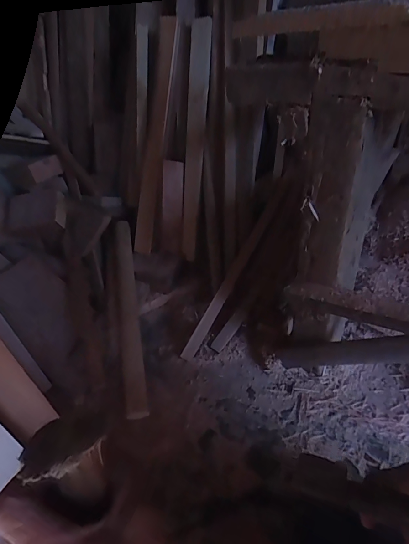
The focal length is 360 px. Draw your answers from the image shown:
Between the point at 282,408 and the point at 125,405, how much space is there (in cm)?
33.9

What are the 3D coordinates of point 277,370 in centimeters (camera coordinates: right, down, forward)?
(16.9, 22.8, 84.2)

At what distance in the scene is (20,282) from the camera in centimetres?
93.9

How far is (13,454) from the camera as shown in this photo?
24.01 inches

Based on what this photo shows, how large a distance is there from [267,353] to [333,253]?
33.6 centimetres

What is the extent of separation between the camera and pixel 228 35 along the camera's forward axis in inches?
35.00

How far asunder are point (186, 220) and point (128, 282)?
0.241m

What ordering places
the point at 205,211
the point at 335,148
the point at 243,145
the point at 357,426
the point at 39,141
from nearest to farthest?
the point at 335,148
the point at 357,426
the point at 243,145
the point at 205,211
the point at 39,141

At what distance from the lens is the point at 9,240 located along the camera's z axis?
44.15 inches

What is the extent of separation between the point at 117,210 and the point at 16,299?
1.333ft

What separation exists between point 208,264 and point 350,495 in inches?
29.98

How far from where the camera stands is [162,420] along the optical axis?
76.6 cm

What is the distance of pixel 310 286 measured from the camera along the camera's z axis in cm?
67.5

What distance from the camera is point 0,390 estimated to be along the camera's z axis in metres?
0.658

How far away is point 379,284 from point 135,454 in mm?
724

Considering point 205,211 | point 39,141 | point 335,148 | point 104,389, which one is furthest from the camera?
point 39,141

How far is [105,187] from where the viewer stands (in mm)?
1194

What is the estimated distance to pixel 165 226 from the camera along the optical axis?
1.066m

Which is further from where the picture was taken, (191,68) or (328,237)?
(191,68)

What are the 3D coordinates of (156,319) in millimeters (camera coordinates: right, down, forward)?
(-135, 132, 1016)

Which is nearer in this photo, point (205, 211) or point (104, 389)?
point (104, 389)

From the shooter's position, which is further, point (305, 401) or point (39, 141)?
point (39, 141)

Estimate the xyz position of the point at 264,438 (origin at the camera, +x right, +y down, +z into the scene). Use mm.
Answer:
(121, 337, 734)
